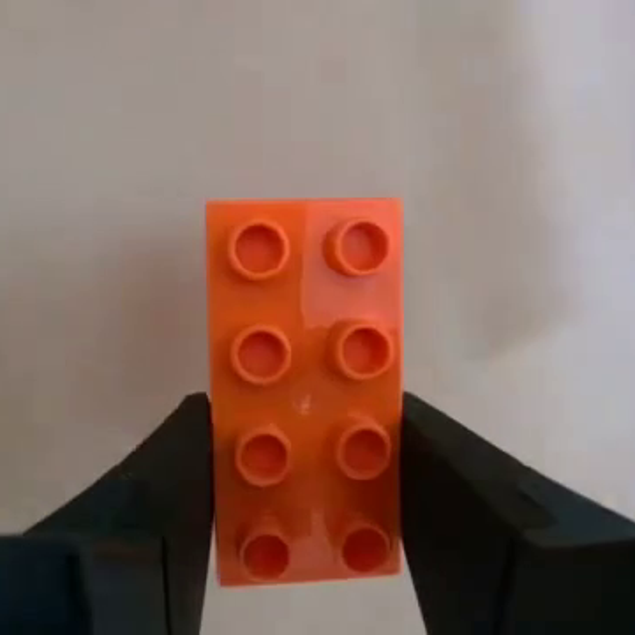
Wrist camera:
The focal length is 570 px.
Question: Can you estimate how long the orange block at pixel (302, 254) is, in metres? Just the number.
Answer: 0.061

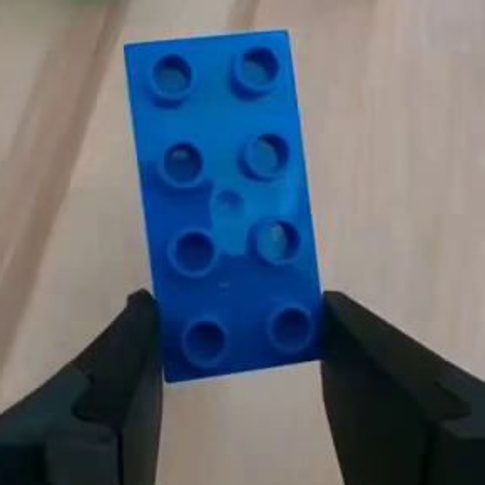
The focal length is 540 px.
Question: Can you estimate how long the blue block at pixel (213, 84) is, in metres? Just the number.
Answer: 0.061

